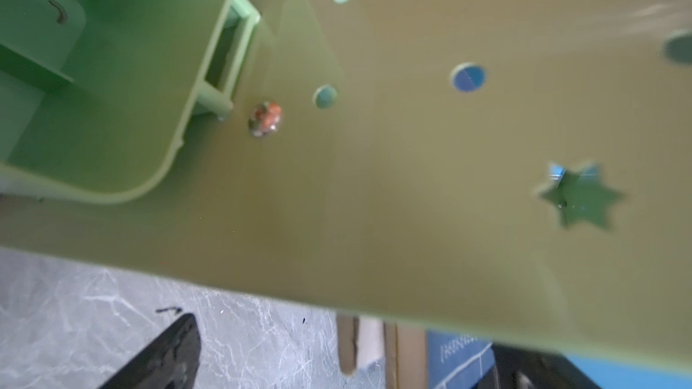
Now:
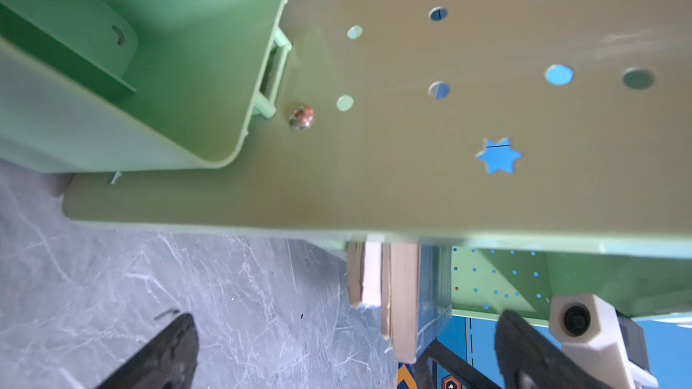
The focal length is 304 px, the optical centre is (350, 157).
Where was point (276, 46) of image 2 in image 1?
[237, 17]
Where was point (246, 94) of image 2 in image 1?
[184, 88]
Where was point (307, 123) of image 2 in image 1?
[272, 126]
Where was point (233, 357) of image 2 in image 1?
[224, 374]
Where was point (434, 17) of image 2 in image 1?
out of view
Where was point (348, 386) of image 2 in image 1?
[355, 386]
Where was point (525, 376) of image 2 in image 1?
on the gripper
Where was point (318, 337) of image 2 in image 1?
[322, 340]
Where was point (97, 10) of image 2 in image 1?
out of view
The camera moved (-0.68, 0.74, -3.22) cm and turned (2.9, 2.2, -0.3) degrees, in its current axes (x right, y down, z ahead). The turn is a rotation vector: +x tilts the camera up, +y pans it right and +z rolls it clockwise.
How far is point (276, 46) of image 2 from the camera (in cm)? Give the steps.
Same point in image 1: (237, 17)
Lens distortion: small, but non-square pixels can throw off triangulation
Estimated depth ~ 12.2 cm
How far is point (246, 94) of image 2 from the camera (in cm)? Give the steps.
Same point in image 1: (184, 88)
Lens distortion: small
Without the rotation = (184, 88) rotated by (-2.9, -2.2, 0.3) degrees = (171, 102)
Shift in x = 171 - 246 = -75 px
Pixels from centre = 171 - 350 = -179 px
Depth = (focal length * move right - pixels from centre * move ahead) / shift = (304 * (-0.68) - (-179) * (-3.22)) / (-75) = (-206.72 - 576.38) / (-75) = -783.1 / (-75) = 10.4 cm
